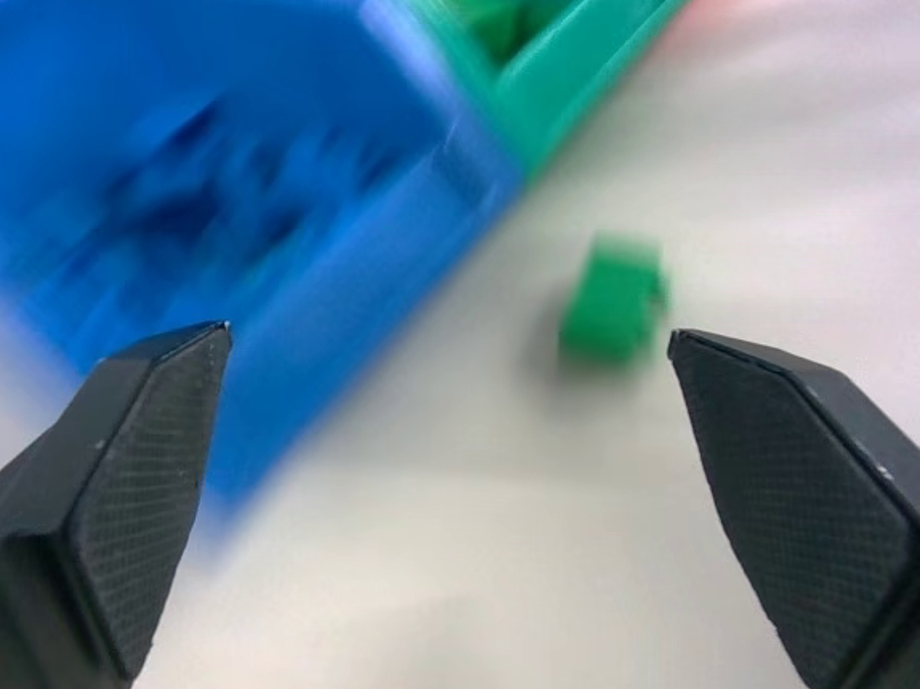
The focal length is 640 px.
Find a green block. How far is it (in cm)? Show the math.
Position in the image: (616, 300)
Edge pixels: (575, 289), (657, 324)
Size in the image = √((657 - 575)² + (324 - 289)²) = 89 px
Physical size ≈ 2.4 cm
Distance = focal length · physical size / size in the image = 640 · 2.4 / 89 = 17.3 cm
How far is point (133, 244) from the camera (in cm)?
21.0
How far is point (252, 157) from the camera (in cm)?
21.9
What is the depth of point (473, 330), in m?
0.181
